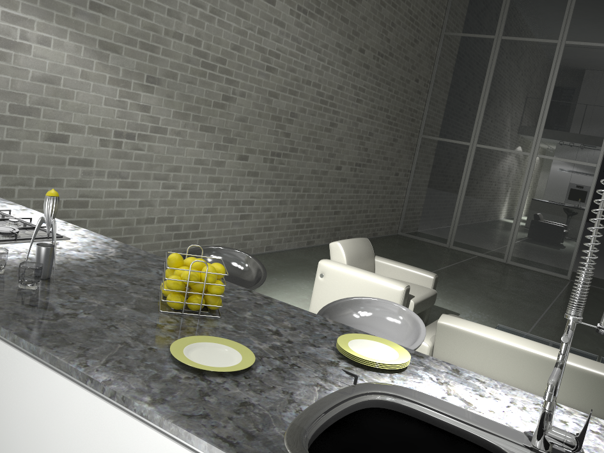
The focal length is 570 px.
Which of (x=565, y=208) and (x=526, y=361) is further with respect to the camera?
(x=565, y=208)

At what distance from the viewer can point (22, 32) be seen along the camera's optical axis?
3943mm

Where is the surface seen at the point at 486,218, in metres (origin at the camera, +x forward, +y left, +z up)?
(10.58, -3.42, 0.14)

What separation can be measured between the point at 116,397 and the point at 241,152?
5378mm

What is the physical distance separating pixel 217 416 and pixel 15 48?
12.1 feet

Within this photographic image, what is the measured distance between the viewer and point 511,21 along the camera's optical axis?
1021 cm

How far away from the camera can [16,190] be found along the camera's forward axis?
4.20 metres

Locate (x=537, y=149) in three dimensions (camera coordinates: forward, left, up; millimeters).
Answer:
(10066, -4176, 1370)

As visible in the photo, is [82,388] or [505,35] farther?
[505,35]

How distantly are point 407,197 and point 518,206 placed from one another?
2.09 metres

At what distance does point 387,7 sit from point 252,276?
23.0ft

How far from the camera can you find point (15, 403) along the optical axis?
1.37m

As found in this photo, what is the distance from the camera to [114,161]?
4911 mm

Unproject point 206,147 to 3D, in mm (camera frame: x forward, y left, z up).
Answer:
(5890, 999, 826)

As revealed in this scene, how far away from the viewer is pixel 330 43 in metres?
7.51

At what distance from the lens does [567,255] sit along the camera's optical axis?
991 cm

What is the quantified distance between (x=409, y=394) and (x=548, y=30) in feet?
33.2

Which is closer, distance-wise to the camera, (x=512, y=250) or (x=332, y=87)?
(x=332, y=87)

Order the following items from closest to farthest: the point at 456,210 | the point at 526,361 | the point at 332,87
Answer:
the point at 526,361 → the point at 332,87 → the point at 456,210

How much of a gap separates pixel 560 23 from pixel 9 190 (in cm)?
930

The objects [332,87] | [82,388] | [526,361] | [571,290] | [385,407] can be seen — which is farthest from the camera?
[571,290]

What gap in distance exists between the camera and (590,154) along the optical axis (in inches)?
381

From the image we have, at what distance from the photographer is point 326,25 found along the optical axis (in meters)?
7.32
